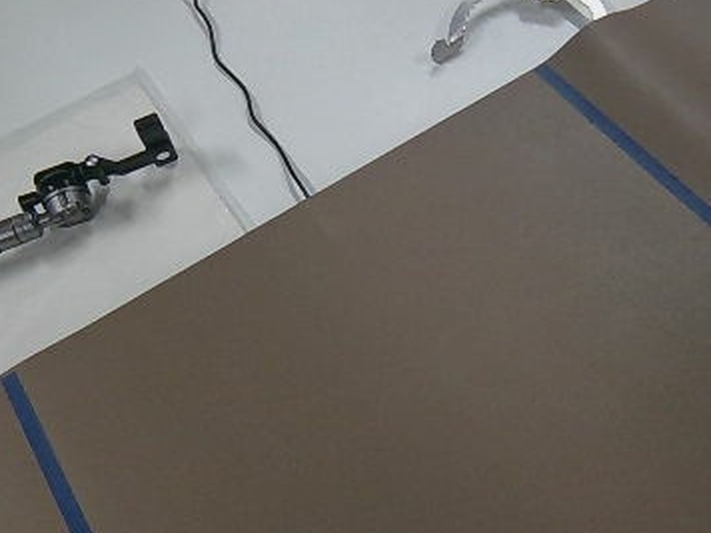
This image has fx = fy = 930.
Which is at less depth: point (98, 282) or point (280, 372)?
point (280, 372)
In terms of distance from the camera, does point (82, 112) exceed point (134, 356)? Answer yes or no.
yes
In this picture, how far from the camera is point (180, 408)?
535 mm
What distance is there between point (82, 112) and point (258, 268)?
334 mm
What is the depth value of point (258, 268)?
583 mm
